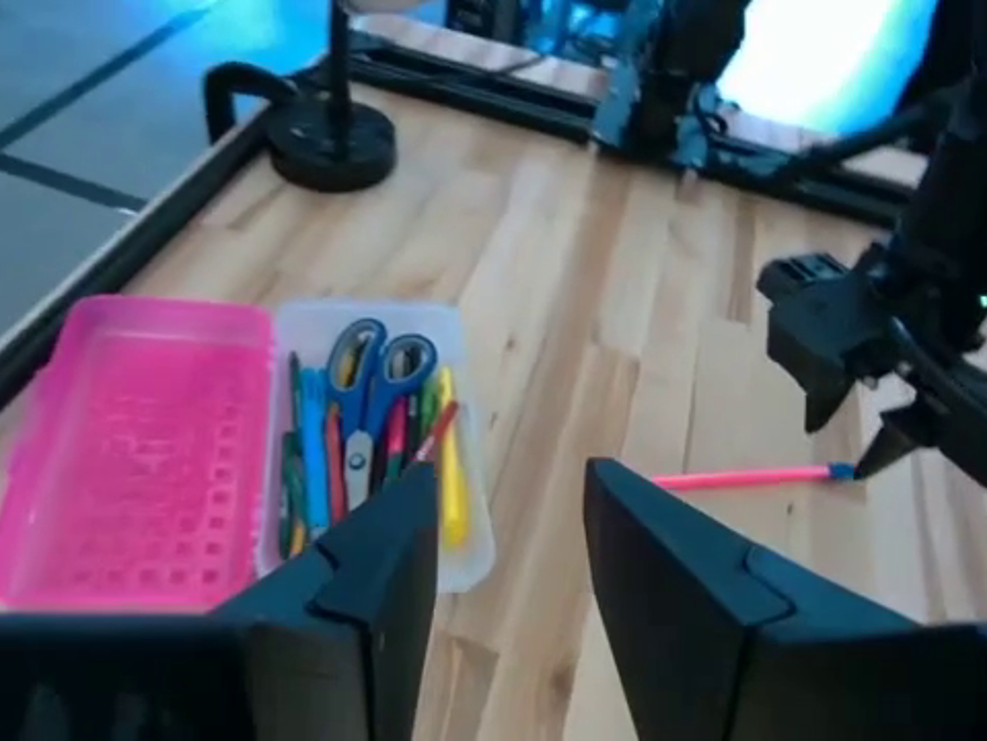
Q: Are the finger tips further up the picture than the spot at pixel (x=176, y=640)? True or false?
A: true
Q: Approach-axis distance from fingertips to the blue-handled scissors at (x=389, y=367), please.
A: 34 cm
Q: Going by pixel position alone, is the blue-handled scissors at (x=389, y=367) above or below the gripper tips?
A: above
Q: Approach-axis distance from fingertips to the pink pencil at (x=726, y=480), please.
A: 32 cm
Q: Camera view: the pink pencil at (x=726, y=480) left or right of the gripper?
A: right
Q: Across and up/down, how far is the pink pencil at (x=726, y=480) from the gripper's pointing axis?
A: right: 18 cm, then down: 17 cm
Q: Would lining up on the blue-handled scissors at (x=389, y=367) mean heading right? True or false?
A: false
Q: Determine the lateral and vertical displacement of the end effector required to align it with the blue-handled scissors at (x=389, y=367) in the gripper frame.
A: left: 6 cm, then down: 10 cm
